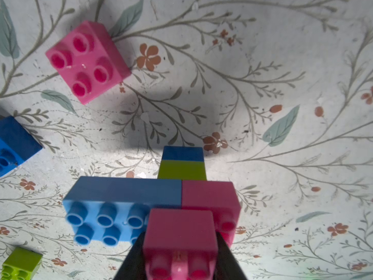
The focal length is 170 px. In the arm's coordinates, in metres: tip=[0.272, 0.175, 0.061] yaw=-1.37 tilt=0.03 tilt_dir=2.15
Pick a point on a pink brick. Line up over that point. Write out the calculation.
Pink brick: pixel (181, 232)
Spot straight below the gripper: (183, 241)
Offset right in the picture ≈ -0.001 m
Offset up in the picture ≈ 0.019 m
Picture right, in the arm's axes = (cos(yaw), sin(yaw)) = (cos(-1.37), sin(-1.37)) = (0.199, -0.980)
Picture up, in the arm's axes = (-sin(yaw), cos(yaw)) = (0.980, 0.199)
Move = offset right * picture right + offset up * picture up = -0.001 * (0.199, -0.980) + 0.019 * (0.980, 0.199) = (0.018, 0.005) m
Target = tip + move = (0.272, 0.175) + (0.018, 0.005) = (0.290, 0.180) m
Distance to move = sqrt(0.018^2 + 0.005^2) = 0.019 m
Lined up to begin with (within 0.02 m)? 0.019 < 0.02, so yes
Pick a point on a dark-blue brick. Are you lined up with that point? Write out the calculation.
Dark-blue brick: pixel (0, 146)
Spot straight below the gripper: (183, 241)
Offset right in the picture ≈ -0.134 m
Offset up in the picture ≈ 0.028 m
Picture right, in the arm's axes = (cos(yaw), sin(yaw)) = (cos(-1.37), sin(-1.37)) = (0.199, -0.980)
Picture up, in the arm's axes = (-sin(yaw), cos(yaw)) = (0.980, 0.199)
Move = offset right * picture right + offset up * picture up = -0.134 * (0.199, -0.980) + 0.028 * (0.980, 0.199) = (0.001, 0.137) m
Target = tip + move = (0.272, 0.175) + (0.001, 0.137) = (0.273, 0.312) m
Distance to move = sqrt(0.001^2 + 0.137^2) = 0.137 m
Lined up (within 0.02 m)? 0.137 >= 0.02, so no
